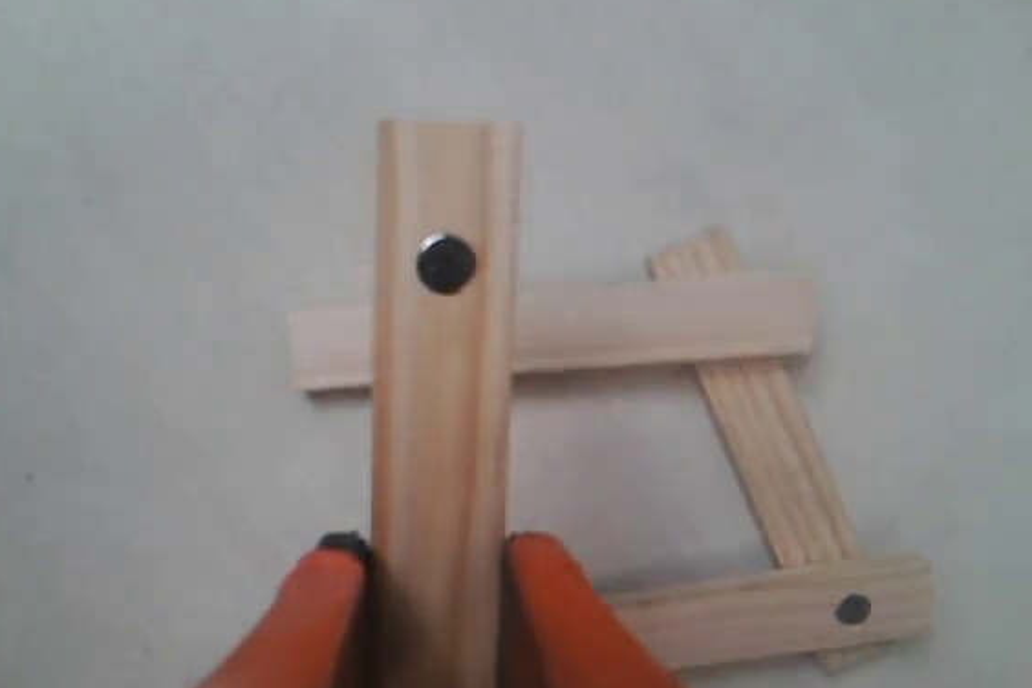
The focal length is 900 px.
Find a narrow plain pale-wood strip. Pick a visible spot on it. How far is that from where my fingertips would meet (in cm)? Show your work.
Where the fingertips would meet: at (439, 600), depth: about 12.0 cm
Narrow plain pale-wood strip: at (778, 613), depth: about 20.8 cm
Ahead = object depth - fingertip depth = 20.8 - 12.0 = 8.8 cm
Right of the fingertips: about 7.7 cm
Down from the fingertips: about 2.6 cm
Distance = sqrt(ahead^2 + right^2 + down^2) = sqrt(8.8^2 + 7.7^2 + 2.6^2) = 12.0 cm
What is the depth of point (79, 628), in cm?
19.8
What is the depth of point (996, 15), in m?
0.20
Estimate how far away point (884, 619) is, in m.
0.21
